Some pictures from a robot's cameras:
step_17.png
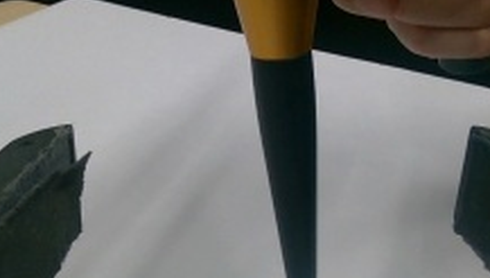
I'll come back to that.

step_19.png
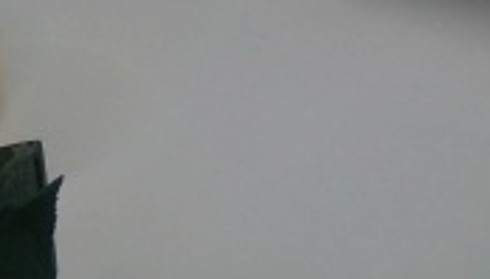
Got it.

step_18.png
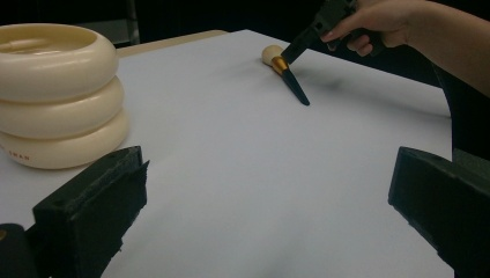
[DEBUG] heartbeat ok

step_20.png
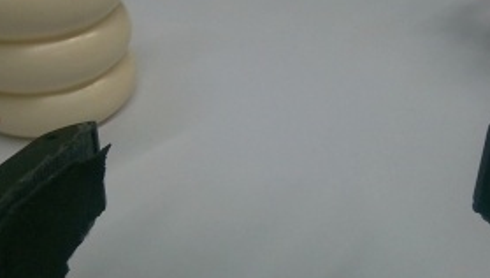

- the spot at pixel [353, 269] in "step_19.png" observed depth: 8.7 in
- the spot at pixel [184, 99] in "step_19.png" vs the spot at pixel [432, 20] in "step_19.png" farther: The spot at pixel [432, 20] in "step_19.png"
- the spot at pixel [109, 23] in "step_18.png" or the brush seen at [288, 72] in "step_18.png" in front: The brush seen at [288, 72] in "step_18.png"
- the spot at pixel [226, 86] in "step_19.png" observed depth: 12.0 in
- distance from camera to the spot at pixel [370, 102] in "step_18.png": 16.2 in
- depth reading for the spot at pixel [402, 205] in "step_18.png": 3.2 in
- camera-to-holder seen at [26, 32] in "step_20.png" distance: 7.2 in
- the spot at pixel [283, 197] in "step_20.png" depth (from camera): 8.4 in
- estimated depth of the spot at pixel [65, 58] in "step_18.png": 7.0 in
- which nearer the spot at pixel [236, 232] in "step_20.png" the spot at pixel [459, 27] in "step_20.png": The spot at pixel [236, 232] in "step_20.png"
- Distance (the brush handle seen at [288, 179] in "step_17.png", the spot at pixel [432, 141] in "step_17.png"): 11.7 in
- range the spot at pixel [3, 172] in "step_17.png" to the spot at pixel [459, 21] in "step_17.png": 6.7 in
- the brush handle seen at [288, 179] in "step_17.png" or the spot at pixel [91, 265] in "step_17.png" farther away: The spot at pixel [91, 265] in "step_17.png"
